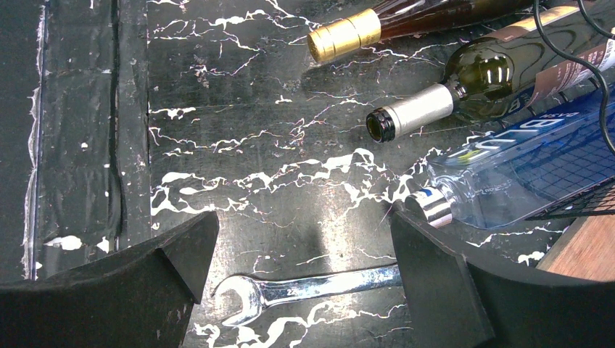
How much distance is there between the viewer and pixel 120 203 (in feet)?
0.974

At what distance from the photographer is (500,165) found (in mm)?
237

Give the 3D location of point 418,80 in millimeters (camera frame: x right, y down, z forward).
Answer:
(116, -103, 331)

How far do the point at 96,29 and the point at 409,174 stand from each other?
1.152ft

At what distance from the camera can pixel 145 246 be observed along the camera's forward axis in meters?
0.098

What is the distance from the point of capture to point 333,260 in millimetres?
294

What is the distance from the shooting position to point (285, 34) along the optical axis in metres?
0.329

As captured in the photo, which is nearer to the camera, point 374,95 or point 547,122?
point 547,122

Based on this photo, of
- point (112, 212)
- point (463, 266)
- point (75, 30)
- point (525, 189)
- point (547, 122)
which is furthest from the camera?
point (75, 30)

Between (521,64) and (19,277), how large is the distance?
1.514ft

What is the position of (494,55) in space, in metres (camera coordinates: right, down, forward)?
(0.155, -0.101, 0.258)

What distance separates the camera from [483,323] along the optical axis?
0.235 ft

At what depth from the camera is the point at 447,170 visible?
255 mm

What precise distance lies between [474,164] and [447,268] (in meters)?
0.176

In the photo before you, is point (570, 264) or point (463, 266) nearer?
point (463, 266)

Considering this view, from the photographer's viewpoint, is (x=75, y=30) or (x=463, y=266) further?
(x=75, y=30)

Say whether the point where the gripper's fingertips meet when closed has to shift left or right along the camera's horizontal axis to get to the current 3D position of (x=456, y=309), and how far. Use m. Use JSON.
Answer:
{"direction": "right", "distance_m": 0.042}

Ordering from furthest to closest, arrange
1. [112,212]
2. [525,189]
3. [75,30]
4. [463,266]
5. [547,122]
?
[75,30], [112,212], [547,122], [525,189], [463,266]

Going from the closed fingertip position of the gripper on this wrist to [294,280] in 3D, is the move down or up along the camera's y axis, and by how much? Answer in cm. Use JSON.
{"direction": "down", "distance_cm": 7.5}

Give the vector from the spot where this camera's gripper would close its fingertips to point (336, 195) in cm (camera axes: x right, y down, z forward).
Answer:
(3.0, -0.2, 15.5)

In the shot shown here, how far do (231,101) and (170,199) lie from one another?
0.364 feet

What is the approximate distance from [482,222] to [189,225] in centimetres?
21.4

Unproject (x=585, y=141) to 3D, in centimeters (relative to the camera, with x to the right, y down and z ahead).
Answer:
(22.9, -2.9, 25.6)

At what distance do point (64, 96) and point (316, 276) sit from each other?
0.300 meters

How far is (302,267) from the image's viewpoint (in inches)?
11.46

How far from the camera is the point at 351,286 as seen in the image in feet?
0.950

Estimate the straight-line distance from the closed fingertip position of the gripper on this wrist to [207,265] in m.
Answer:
0.048
